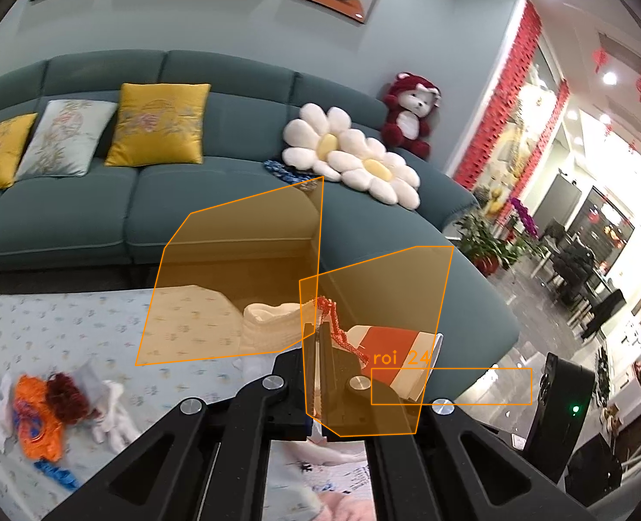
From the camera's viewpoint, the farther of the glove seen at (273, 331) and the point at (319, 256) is the point at (319, 256).
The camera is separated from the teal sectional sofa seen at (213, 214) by 80.0 centimeters.
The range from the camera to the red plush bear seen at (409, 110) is 154.9 centimeters.
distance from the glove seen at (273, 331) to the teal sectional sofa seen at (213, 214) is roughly 75.0 centimeters
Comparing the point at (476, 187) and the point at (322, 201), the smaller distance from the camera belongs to the point at (322, 201).
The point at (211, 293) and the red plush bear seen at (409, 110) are 173.2 centimeters apart.
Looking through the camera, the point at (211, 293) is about 49.4 centimeters away.
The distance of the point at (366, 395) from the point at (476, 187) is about 224.8 centimeters.
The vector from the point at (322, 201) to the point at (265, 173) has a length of 27.4 centimeters.
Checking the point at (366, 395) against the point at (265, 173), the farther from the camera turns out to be the point at (265, 173).
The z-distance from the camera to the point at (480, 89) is 124.0 centimeters.
